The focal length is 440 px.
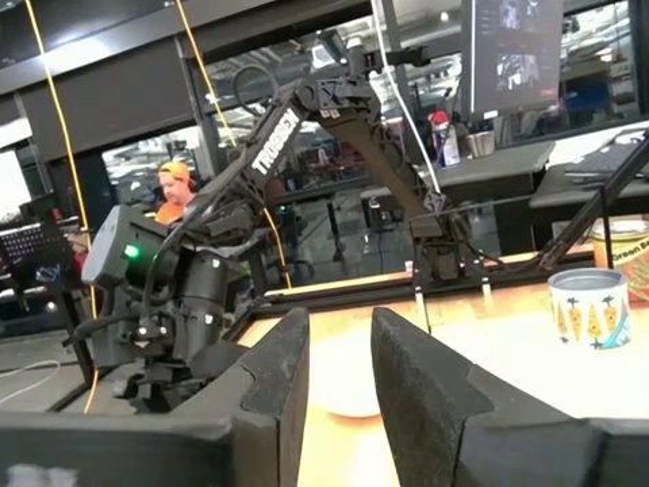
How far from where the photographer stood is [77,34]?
3287 millimetres

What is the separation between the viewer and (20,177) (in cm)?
323.4

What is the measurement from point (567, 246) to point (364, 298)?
33.6 centimetres

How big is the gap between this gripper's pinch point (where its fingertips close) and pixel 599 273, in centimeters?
41.6

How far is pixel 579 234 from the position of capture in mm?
706

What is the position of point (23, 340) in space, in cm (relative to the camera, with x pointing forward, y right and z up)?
(379.9, -275.8, -88.5)

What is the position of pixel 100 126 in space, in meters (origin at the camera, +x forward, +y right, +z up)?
(3.417, -1.810, 0.945)

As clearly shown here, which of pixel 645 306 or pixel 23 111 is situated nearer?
pixel 645 306

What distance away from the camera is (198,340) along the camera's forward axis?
15.38 inches

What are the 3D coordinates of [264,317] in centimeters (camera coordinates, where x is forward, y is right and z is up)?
(83.0, -11.7, -14.1)

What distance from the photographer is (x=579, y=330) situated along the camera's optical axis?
1.365ft

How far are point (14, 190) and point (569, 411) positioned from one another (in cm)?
395.3

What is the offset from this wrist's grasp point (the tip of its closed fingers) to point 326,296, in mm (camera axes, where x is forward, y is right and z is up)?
(746, -1, -84)

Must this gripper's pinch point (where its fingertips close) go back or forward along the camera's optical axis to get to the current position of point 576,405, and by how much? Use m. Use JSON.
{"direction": "forward", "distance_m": 0.234}

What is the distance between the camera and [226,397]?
6.2 centimetres

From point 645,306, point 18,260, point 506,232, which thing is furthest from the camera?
point 18,260

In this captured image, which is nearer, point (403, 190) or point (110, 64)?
point (403, 190)

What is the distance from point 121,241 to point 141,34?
3497mm

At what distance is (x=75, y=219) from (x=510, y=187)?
6.714 feet

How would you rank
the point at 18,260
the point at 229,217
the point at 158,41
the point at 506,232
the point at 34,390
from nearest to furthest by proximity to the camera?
1. the point at 229,217
2. the point at 506,232
3. the point at 18,260
4. the point at 34,390
5. the point at 158,41

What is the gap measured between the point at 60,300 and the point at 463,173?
220.2cm

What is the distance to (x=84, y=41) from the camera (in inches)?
129.27

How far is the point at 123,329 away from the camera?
348 millimetres

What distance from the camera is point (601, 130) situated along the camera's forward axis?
359.5 cm

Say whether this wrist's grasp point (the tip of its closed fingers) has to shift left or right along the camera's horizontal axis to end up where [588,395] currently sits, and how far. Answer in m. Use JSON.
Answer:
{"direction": "right", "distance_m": 0.203}

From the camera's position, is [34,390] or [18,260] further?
[34,390]

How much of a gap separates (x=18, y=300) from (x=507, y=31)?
2.438 meters
